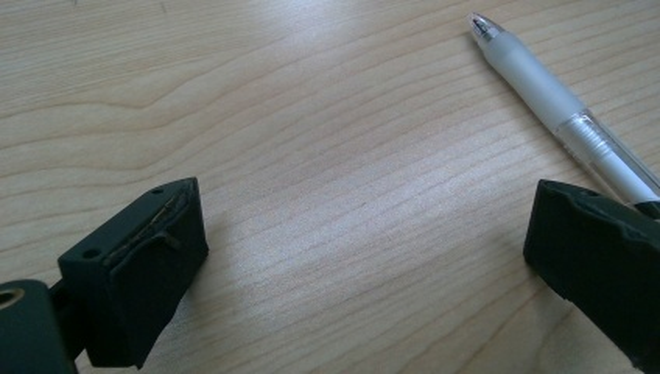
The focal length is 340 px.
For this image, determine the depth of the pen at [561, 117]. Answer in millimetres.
Its depth is about 104 millimetres.

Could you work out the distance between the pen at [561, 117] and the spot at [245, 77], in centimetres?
About 10.6 centimetres, straight-line.

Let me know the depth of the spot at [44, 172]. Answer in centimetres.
Maybe 10.8 centimetres.

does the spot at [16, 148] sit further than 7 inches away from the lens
no

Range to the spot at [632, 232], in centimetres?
Roughly 5.5 centimetres from the viewpoint.

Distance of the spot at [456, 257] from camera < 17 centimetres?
yes

